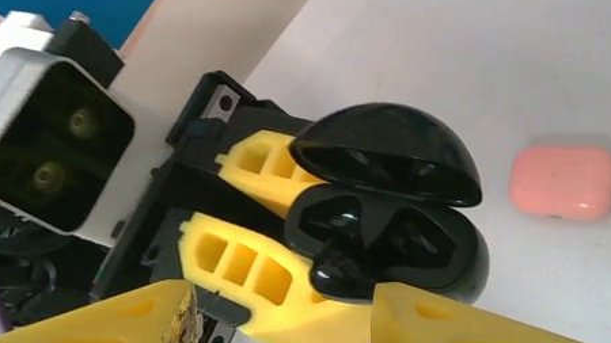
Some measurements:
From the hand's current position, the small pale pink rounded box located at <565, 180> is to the right.
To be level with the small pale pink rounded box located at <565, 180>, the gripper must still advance 8 in.
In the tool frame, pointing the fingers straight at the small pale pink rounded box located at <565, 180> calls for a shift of 7 in to the right and 4 in down.
